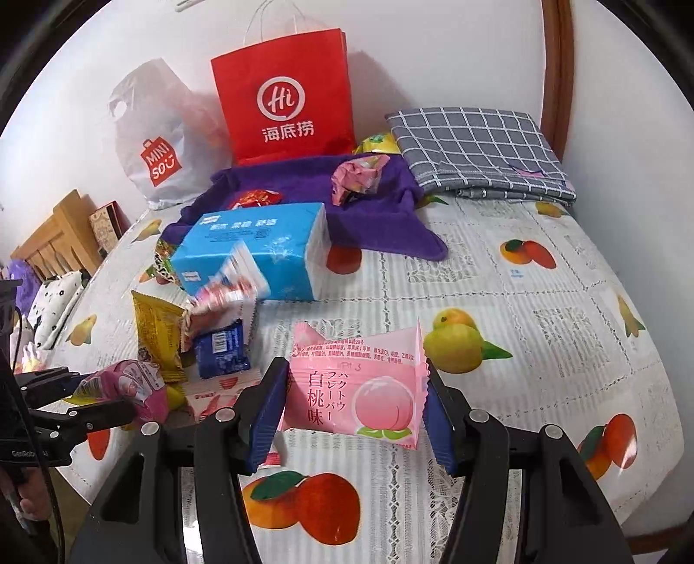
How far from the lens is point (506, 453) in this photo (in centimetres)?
5.6

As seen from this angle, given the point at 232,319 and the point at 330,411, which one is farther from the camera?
the point at 232,319

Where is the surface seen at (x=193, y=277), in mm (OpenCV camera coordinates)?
(-165, -19, 242)

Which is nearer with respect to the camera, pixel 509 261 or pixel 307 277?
pixel 307 277

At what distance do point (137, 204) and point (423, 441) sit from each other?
0.928 meters

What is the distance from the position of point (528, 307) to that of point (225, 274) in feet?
0.906

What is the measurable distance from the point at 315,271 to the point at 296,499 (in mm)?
190

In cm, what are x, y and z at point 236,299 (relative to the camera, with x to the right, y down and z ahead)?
(-9.2, 0.3, 19.8)

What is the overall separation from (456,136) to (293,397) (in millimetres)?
504

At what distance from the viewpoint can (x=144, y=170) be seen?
0.390m

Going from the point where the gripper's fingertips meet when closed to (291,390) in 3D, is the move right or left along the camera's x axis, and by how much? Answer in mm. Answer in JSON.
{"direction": "left", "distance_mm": 26}

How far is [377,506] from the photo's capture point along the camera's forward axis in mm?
130

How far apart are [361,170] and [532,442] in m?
0.337

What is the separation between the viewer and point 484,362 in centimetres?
19.2

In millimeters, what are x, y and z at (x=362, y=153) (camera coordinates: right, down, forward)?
(17, -243, 414)

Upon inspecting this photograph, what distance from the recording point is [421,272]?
0.265 m

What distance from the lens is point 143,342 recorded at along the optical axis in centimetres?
18.3

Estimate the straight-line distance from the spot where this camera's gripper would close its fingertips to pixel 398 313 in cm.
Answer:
11.2

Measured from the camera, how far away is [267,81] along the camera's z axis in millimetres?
320

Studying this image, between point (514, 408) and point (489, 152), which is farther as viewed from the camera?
point (489, 152)

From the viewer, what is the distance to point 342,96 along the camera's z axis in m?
0.352

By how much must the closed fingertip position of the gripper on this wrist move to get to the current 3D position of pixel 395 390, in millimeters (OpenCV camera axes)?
(14, -2, -36)

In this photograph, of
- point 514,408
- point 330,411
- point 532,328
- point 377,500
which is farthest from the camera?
point 532,328

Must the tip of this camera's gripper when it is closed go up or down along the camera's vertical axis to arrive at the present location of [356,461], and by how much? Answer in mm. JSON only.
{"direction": "down", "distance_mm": 73}

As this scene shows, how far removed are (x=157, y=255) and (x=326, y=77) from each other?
363 millimetres

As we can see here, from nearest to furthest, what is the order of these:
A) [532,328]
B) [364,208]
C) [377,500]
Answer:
[377,500] < [532,328] < [364,208]

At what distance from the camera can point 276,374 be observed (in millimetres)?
100
